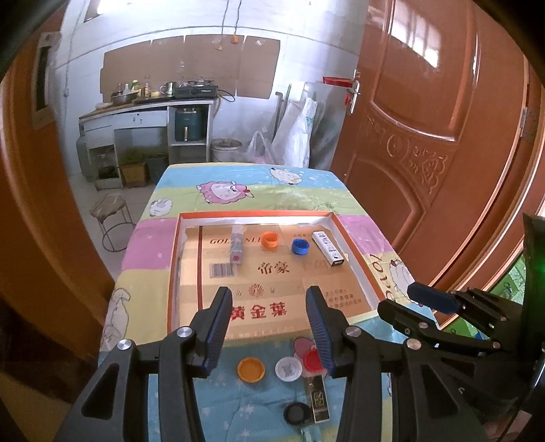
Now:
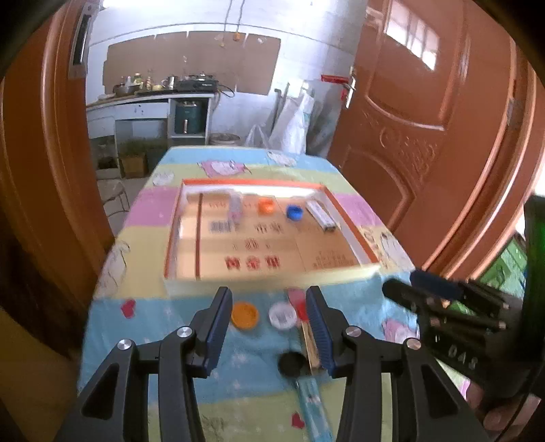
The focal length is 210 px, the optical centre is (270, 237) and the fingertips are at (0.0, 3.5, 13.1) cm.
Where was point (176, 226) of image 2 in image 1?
[176, 270]
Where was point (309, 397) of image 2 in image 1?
out of view
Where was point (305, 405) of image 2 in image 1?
out of view
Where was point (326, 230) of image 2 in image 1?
[334, 265]
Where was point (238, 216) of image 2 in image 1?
[241, 256]
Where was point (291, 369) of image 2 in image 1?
[296, 419]
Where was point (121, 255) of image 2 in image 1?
[122, 304]
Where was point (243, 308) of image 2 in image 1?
[249, 362]
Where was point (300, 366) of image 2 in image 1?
[305, 416]
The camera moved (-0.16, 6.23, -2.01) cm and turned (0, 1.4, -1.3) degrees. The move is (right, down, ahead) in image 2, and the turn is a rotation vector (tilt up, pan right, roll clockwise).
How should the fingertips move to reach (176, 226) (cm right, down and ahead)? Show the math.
Match in image 1: (176, 270)
Lens distortion: too large to triangulate
Depth by eye ≈ 29.3 cm
Right of the camera ≈ -14.2 cm
Down from the camera ≈ -1.7 cm
From the fingertips = (right, down, depth) − fingertips = (-14.2, -1.7, 29.3) − (0.0, 3.5, 13.1) = (-14.2, -5.2, 16.2) cm
Between the fingers? no
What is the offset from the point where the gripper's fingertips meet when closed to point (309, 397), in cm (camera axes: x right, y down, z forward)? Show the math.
Match in image 1: out of view, so can't triangulate
Depth by eye ≈ 15.8 cm
Right of the camera ≈ 3.8 cm
Down from the camera ≈ 15.6 cm
From the fingertips = (right, down, depth) − fingertips = (3.8, 15.6, 15.8) − (0.0, 3.5, 13.1) = (3.8, 12.1, 2.7) cm
Between the fingers? no
